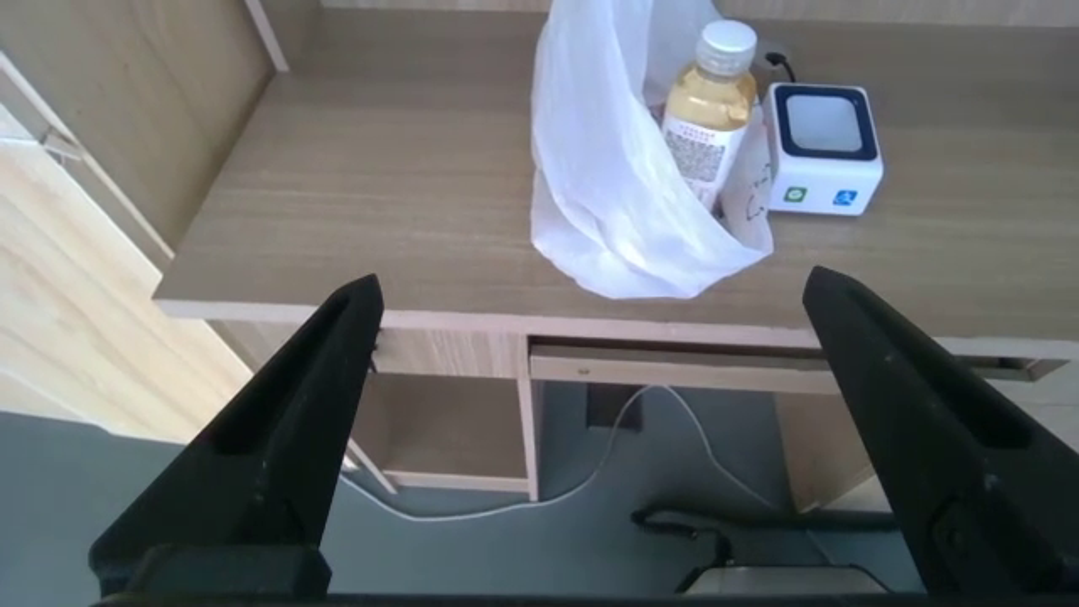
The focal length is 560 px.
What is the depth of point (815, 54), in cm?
65.1
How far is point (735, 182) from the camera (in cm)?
47.0
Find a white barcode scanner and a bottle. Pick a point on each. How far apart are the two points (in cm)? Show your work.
White barcode scanner: at (818, 117), depth ≈ 49.0 cm
Bottle: at (713, 93), depth ≈ 38.1 cm
Difference in the image plane ≈ 13.1 cm
Depth difference = 49.0 − 38.1 = 10.9 cm
Straight-line distance = √(difference in the image plane² + depth difference²) = √(13.1² + 10.9²) = 17.0 cm
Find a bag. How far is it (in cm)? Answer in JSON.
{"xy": [628, 233], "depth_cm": 39.5}
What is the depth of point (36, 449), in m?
1.128
